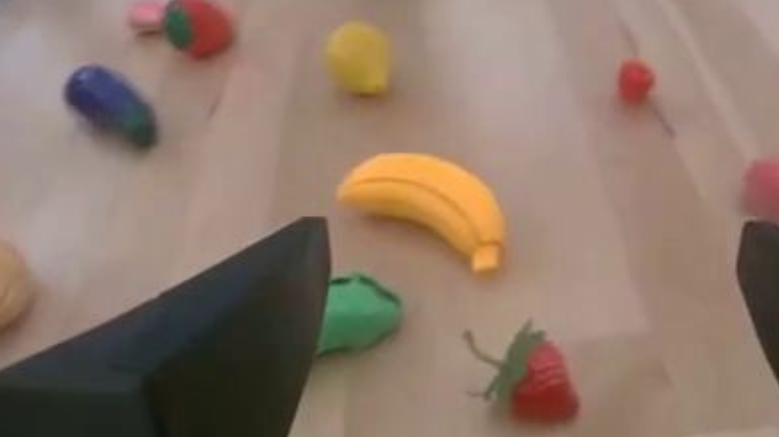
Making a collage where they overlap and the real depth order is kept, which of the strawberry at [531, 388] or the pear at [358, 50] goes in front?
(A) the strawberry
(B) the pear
(A)
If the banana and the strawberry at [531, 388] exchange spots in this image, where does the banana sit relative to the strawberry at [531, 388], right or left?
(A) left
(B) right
(B)
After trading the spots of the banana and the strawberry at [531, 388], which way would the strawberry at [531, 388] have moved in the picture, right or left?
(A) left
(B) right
(A)
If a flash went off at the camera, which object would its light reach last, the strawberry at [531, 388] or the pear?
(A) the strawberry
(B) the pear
(B)
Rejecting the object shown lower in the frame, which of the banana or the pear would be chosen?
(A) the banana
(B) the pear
(B)
